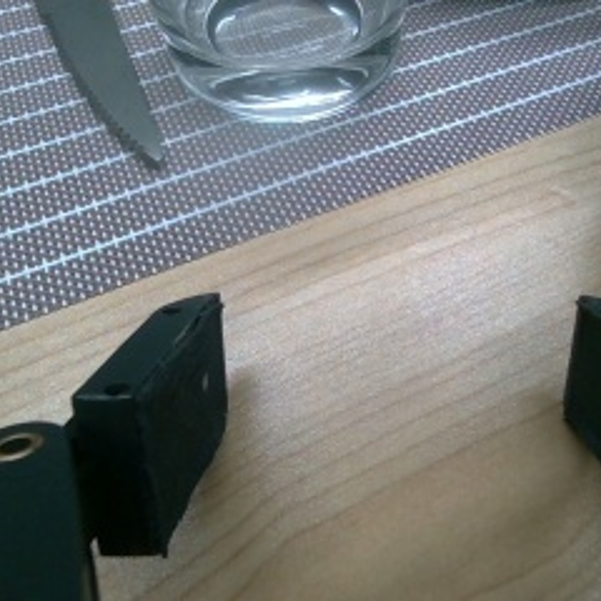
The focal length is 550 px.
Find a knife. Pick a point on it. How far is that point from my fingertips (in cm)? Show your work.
Where the fingertips would meet: pixel (393, 338), depth ≈ 11.4 cm
Knife: pixel (108, 68), depth ≈ 15.0 cm
Forward = object depth - fingertip depth = 15.0 - 11.4 = 3.6 cm
Right of the fingertips ≈ -7.6 cm
Down from the fingertips ≈ -7.2 cm
Total distance = √(forward² + right² + down²) = √(3.6² + (-7.6)² + (-7.2)²) = 11.1 cm
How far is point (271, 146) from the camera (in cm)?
13.8
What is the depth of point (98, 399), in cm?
6.4
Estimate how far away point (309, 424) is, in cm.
10.2
